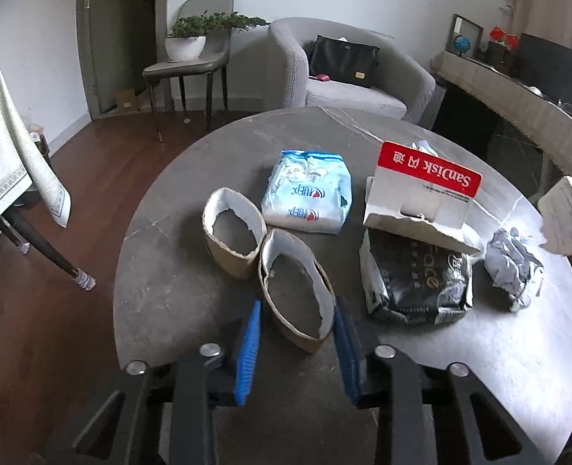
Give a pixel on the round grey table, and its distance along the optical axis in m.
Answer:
[199,291], 0.132 m

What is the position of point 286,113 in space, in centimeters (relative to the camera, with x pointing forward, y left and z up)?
(30.3, 0.1, 15.3)

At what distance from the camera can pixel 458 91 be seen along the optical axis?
1.04 metres

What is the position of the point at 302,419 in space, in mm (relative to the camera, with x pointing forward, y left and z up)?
(92, -7, -84)

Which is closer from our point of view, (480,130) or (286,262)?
(286,262)

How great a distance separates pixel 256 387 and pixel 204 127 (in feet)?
5.00

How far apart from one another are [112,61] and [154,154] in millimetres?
1368

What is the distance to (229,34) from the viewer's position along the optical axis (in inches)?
42.30

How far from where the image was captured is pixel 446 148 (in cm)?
30.4

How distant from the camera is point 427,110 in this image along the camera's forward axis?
48.57 inches

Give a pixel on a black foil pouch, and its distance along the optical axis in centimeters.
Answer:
[419, 285], 12.7 centimeters

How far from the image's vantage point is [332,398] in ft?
0.33

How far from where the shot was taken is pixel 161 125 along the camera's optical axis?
1.40 metres

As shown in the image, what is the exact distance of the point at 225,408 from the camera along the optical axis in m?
0.09

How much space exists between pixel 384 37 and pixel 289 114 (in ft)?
4.60

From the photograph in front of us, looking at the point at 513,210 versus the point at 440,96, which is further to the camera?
the point at 440,96

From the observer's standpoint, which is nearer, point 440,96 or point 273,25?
point 273,25

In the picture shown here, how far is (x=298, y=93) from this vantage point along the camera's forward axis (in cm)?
81.8

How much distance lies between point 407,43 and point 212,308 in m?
1.71
